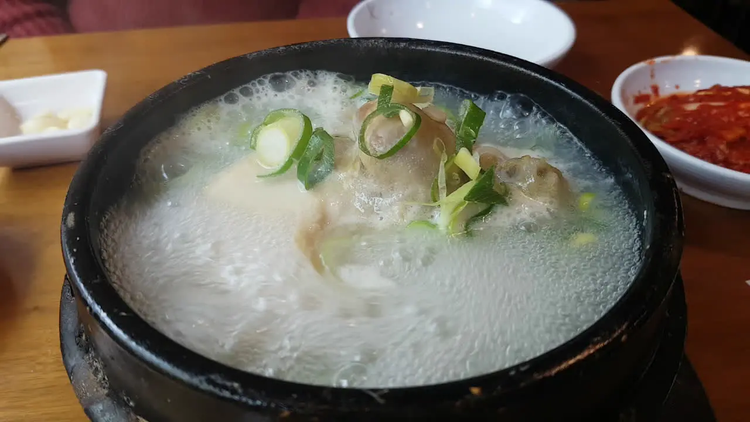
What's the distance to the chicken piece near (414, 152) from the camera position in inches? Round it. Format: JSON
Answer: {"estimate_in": 11}
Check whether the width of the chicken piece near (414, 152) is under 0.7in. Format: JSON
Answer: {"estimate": false}
